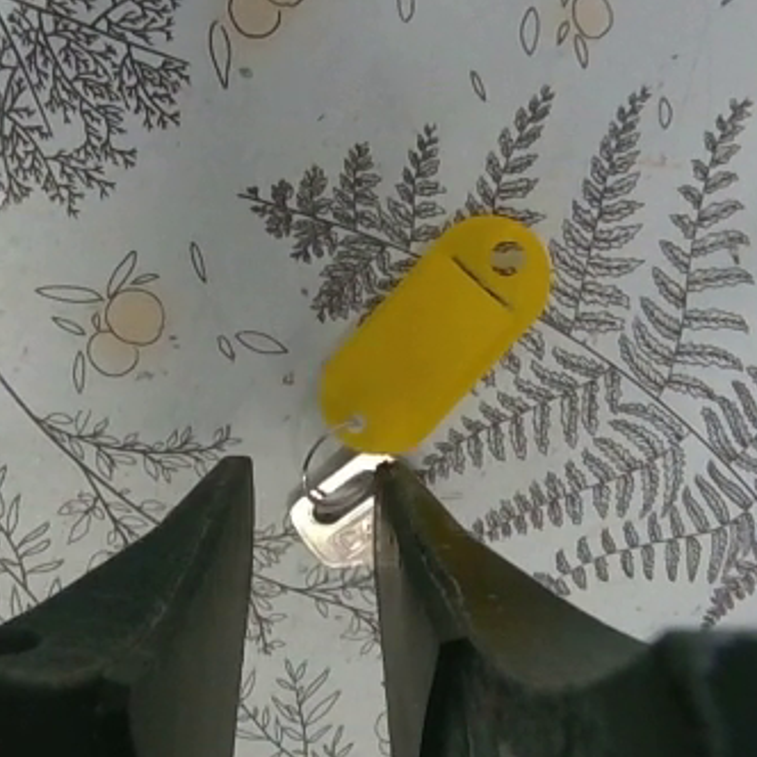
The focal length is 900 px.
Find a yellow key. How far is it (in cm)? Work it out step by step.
Location: (477, 290)
Opposite edges: (343, 438), (529, 231)
Size in pixels = sqrt((529 - 343)^2 + (438 - 231)^2) = 278 px
Physical size ≈ 4.9 cm
Depth = focal length * physical size / size in pixels = 900 * 4.9 / 278 = 15.9 cm
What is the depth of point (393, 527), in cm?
11.8
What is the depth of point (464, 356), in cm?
15.7
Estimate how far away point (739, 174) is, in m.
0.16
